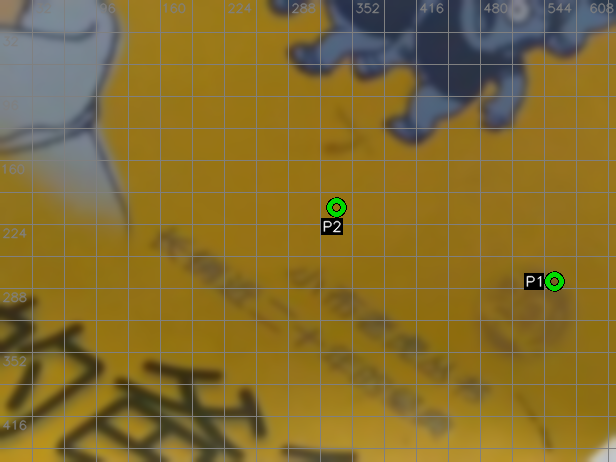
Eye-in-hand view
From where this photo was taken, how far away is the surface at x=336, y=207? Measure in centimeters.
9.2 cm
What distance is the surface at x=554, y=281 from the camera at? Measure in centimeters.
9.4 cm
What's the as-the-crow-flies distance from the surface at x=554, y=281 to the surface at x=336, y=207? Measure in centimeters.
2.4 cm
